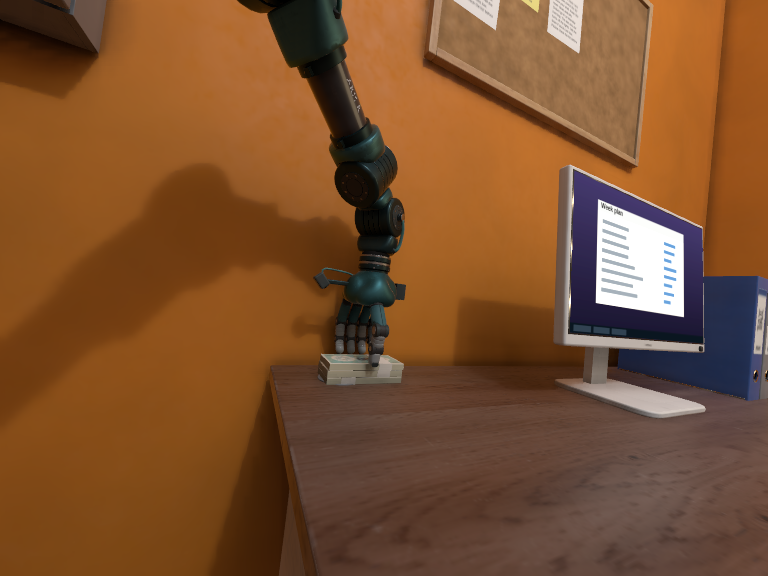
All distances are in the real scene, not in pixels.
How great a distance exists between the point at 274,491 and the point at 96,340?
16.08 inches

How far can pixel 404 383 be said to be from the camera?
531 mm

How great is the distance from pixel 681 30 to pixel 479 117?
4.036ft

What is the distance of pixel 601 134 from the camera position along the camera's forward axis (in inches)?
37.31

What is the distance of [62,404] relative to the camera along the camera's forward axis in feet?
1.416

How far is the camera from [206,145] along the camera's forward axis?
0.500 meters

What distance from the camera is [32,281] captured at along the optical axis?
415mm

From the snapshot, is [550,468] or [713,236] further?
[713,236]

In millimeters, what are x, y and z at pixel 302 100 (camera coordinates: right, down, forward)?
(-160, -368, 565)

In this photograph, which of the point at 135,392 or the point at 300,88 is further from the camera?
the point at 300,88

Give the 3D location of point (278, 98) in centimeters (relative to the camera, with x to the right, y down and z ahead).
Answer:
(-20.0, -36.0, 54.6)

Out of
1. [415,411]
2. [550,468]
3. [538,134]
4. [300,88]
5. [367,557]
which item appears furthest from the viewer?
[538,134]

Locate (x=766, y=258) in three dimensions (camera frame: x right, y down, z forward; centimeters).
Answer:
(153.5, -11.8, 115.5)

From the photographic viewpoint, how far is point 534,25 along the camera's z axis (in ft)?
2.641

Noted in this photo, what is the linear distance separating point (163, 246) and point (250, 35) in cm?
41.2

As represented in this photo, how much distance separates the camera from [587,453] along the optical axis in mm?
339

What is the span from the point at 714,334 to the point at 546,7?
1.030 meters

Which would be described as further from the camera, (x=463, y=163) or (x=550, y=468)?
(x=463, y=163)

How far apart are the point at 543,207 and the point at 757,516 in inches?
30.16

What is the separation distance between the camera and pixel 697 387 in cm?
80.7

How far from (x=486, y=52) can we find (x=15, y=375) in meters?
1.119

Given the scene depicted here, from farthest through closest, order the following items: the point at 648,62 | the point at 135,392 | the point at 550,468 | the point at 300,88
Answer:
the point at 648,62
the point at 300,88
the point at 135,392
the point at 550,468

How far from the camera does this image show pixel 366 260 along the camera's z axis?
51.6 centimetres
